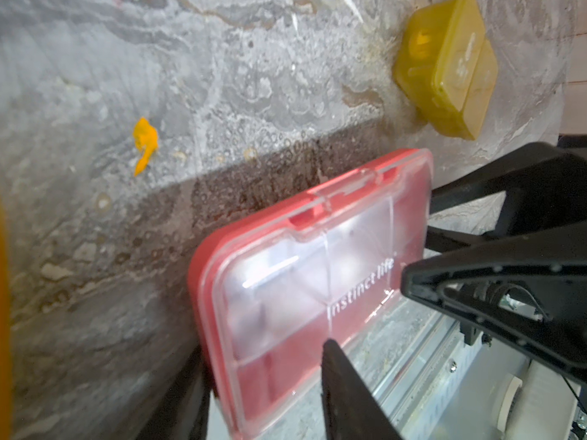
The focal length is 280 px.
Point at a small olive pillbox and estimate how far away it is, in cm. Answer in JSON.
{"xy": [446, 64], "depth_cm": 11.8}
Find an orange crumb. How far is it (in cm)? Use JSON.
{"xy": [144, 144], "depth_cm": 7.3}
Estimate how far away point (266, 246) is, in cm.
8.1
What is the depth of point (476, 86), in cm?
13.5
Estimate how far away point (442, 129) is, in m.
0.150
